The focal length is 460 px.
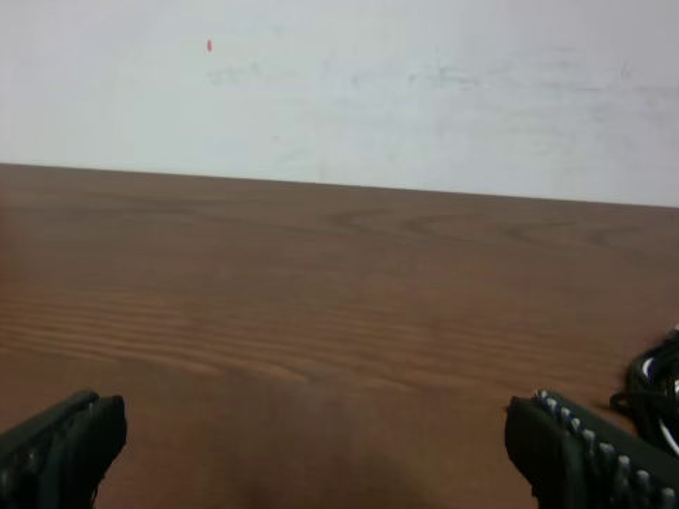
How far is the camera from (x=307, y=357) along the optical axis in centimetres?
34.0

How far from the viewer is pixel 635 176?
59.6 cm

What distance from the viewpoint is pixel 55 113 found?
0.588m

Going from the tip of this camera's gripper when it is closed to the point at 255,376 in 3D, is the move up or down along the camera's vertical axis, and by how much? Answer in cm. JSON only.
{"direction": "down", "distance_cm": 5.2}

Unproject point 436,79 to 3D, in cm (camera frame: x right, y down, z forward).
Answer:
(11.3, -20.6, 54.6)

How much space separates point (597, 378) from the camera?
34.1 centimetres

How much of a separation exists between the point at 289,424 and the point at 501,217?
0.387 meters

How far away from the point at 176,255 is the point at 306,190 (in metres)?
0.209

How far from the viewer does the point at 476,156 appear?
0.592m

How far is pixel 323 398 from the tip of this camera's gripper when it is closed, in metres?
0.223

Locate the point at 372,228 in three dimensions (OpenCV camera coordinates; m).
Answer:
(0.037, -0.029, 0.520)

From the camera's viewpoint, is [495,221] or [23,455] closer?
[23,455]

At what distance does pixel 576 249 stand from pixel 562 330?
15.4 centimetres

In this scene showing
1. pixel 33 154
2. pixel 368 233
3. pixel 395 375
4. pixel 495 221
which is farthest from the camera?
pixel 33 154

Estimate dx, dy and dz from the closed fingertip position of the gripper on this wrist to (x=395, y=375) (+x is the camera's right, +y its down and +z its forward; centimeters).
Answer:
(4.5, 5.3, 23.6)

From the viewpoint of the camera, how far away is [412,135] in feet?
1.907

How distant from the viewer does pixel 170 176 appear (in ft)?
2.027

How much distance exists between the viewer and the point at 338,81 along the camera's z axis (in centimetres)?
55.2

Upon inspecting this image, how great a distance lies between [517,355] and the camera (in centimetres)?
35.7

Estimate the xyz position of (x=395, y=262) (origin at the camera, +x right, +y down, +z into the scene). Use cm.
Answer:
(5.5, 0.8, 46.1)

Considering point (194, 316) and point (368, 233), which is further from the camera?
point (368, 233)

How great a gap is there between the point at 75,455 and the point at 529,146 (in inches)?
23.70

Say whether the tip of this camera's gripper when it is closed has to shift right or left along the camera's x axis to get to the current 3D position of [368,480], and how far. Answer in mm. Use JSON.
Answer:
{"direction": "right", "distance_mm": 22}

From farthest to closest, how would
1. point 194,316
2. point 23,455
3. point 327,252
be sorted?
point 327,252 → point 194,316 → point 23,455

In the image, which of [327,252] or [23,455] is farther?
[327,252]

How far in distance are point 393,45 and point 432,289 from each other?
29.2cm

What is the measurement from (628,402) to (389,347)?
0.162m
